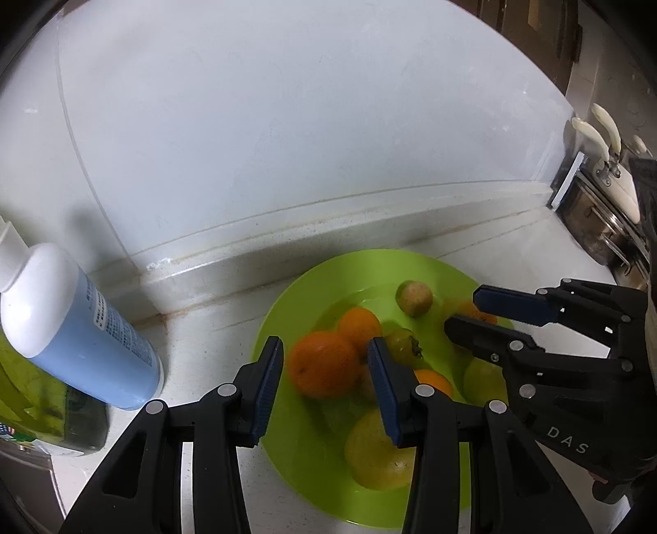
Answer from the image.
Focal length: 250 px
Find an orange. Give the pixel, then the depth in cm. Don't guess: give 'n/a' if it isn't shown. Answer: (x=322, y=364), 13.4 centimetres
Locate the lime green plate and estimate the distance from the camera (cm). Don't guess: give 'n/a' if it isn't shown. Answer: (x=288, y=304), 18.2 centimetres
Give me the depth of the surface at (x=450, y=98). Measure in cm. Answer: It's roughly 15.1 centimetres from the lens.
